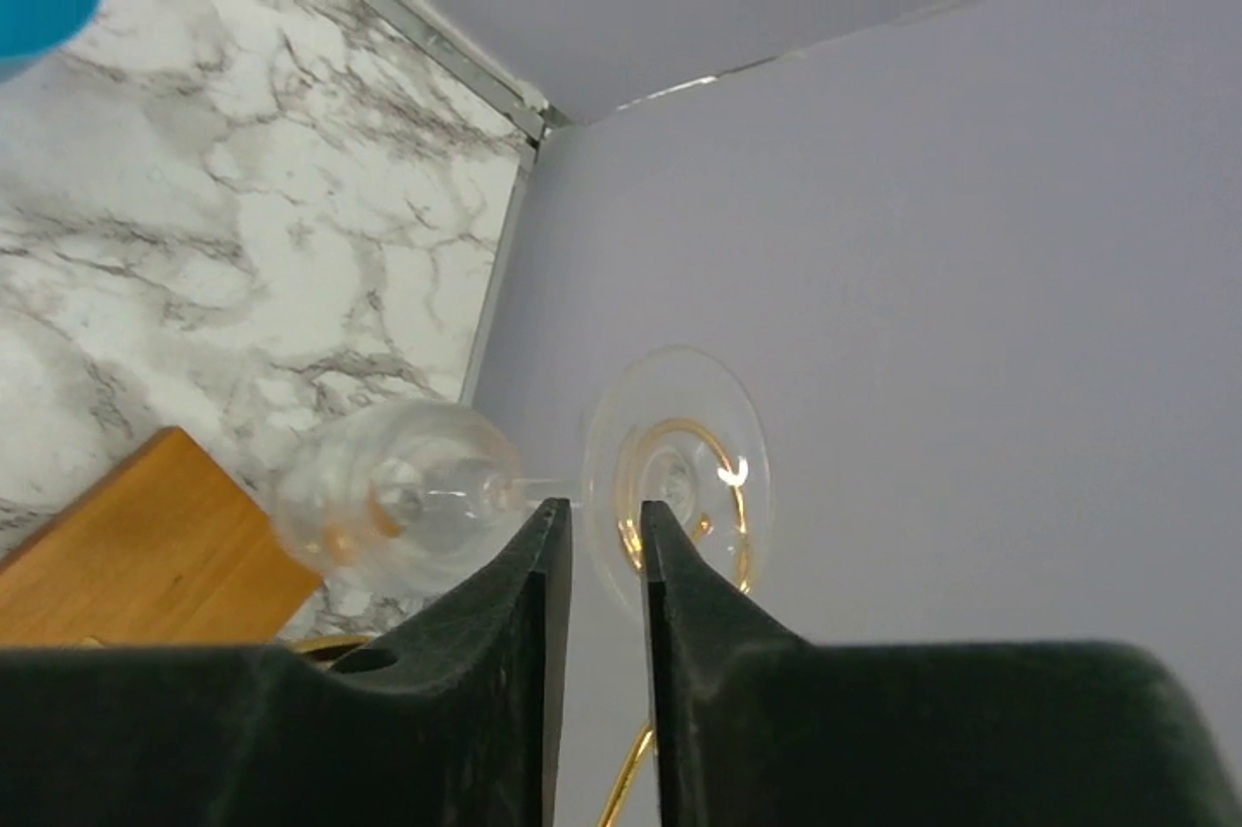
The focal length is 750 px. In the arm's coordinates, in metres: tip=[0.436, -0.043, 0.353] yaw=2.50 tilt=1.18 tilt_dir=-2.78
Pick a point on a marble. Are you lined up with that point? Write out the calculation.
Marble: pixel (202, 216)
Where the gripper would land, going straight down: (74, 474)
Offset right in the picture ≈ 0.056 m
Offset up in the picture ≈ 0.137 m
Picture right, in the arm's axes = (cos(yaw), sin(yaw)) = (cos(2.50), sin(2.50)) = (-0.801, 0.598)
Picture up, in the arm's axes = (-sin(yaw), cos(yaw)) = (-0.598, -0.801)
Move = offset right × picture right + offset up × picture up = 0.056 × (-0.801, 0.598) + 0.137 × (-0.598, -0.801) = (-0.127, -0.076) m
Goal = tip + move = (0.436, -0.043) + (-0.127, -0.076) = (0.309, -0.119) m
Length of the move = √((-0.127)² + (-0.076)²) = 0.148 m
Lined up (within 0.02 m)? 0.148 ≥ 0.02, so no
